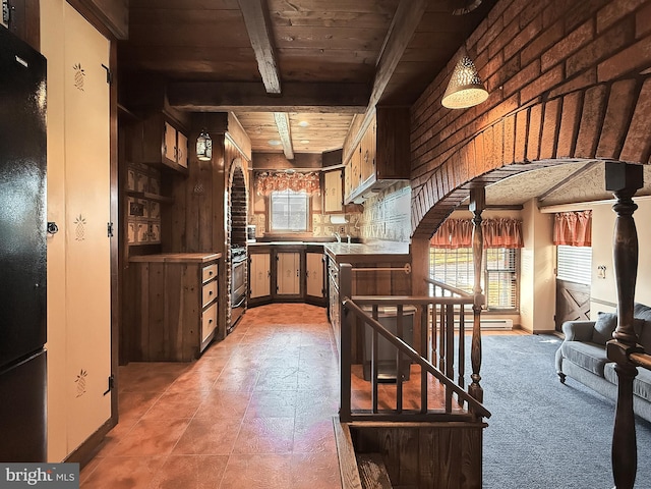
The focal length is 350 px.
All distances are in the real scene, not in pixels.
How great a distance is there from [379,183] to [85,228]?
252 cm

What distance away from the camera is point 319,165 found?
6.39 metres

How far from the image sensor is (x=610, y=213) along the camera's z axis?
4.71 meters

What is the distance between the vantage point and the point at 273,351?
11.6 feet

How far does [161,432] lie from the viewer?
2100 mm

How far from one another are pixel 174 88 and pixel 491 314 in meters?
6.12

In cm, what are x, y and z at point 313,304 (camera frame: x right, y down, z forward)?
(-20, 101, 596)

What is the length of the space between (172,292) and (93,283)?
4.90ft

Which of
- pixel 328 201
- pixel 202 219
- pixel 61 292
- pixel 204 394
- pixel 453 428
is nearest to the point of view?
pixel 61 292

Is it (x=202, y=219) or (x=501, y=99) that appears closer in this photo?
(x=501, y=99)

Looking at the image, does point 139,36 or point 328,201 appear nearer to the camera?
point 139,36

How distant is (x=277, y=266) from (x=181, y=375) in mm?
3195

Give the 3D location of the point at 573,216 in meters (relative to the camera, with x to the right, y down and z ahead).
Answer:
(3.85, -0.44, 5.46)

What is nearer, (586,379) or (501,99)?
(501,99)

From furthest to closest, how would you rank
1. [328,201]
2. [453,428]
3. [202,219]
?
[328,201] > [202,219] > [453,428]

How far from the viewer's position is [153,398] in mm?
2545

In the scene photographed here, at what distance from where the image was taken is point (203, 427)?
7.04ft

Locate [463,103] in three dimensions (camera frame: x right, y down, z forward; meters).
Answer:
(0.69, -0.71, 1.76)

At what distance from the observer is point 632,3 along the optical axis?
3.32ft

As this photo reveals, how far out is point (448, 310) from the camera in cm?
248

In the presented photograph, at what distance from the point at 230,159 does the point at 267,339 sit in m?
2.19

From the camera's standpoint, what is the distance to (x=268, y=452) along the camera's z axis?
190 centimetres

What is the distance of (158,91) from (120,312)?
204 cm
